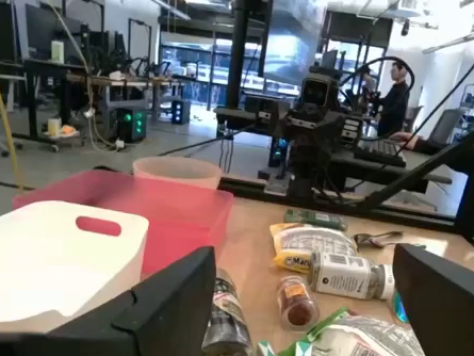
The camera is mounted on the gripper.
Using the gripper's own axes, the move from the fingertips to the white bin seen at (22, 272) is 11.2 inches to the left, 6.0 inches down and 9.0 inches forward.
